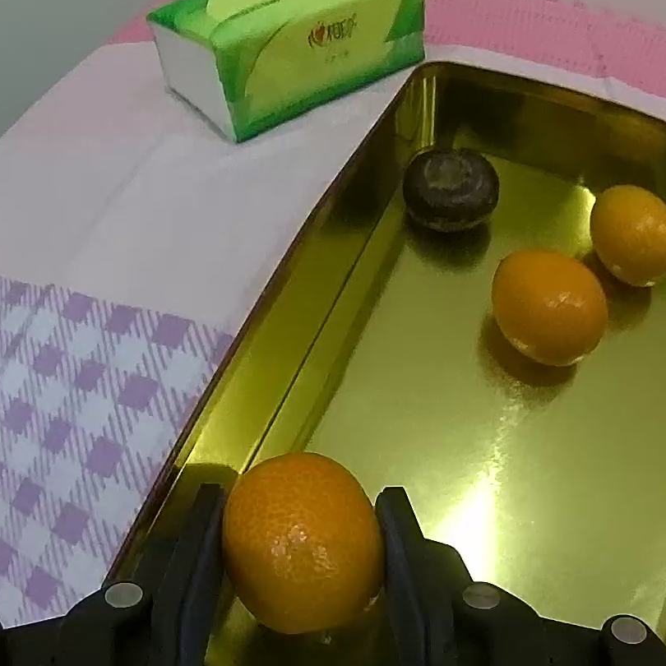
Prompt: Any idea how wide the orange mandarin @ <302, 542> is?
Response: ~3.4 centimeters

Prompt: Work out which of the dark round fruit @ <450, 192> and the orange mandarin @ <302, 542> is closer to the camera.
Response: the orange mandarin

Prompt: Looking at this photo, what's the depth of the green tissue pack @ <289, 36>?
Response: ~20.7 centimeters

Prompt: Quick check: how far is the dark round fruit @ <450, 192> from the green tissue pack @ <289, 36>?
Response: ~11.6 centimeters

